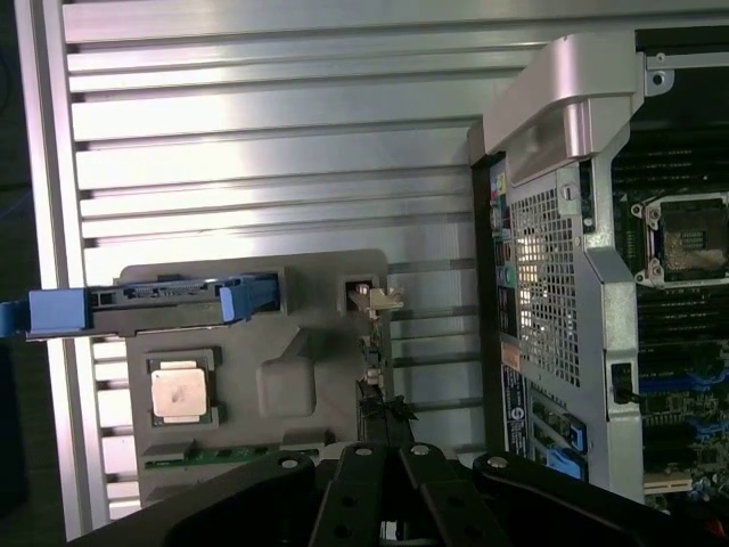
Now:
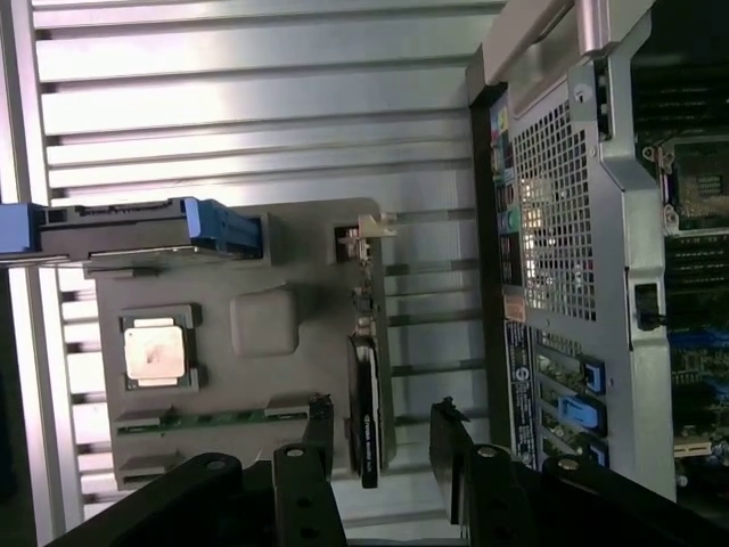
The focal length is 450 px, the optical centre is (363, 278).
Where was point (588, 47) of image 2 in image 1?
[573, 153]
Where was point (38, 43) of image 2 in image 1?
[73, 106]
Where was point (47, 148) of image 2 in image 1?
[80, 202]
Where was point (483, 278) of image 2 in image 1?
[482, 324]
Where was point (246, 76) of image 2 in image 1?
[263, 136]
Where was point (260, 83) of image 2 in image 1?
[276, 142]
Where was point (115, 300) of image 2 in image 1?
[143, 343]
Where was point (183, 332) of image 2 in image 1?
[205, 373]
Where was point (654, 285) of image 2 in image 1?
[628, 364]
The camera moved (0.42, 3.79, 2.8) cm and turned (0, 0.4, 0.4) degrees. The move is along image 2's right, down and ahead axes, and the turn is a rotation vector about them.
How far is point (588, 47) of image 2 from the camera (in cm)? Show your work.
Match in image 1: (573, 153)
Lens distortion: small
Without the rotation = (573, 153) rotated by (0, -0.4, -0.4) degrees = (568, 152)
Shift in y = 152 - 47 = 105 px
Pixels from centre = 152 - 278 = -126 px
Depth = (focal length * move down - pixels from centre * move ahead) / shift = (450 * 3.79 - (-126) * 2.8) / 105 = (1705.5 - (-352.8)) / 105 = 2058.3 / 105 = 19.6 cm
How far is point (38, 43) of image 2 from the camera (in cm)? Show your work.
Match in image 1: (73, 106)
Lens distortion: small
Without the rotation = (73, 106) rotated by (0, -0.4, -0.4) degrees = (67, 107)
Shift in y = 107 - 43 = 64 px
Pixels from centre = 107 - 278 = -171 px
Depth = (focal length * move down - pixels from centre * move ahead) / shift = (450 * 3.79 - (-171) * 2.8) / 64 = (1705.5 - (-478.8)) / 64 = 2184.3 / 64 = 34.1 cm
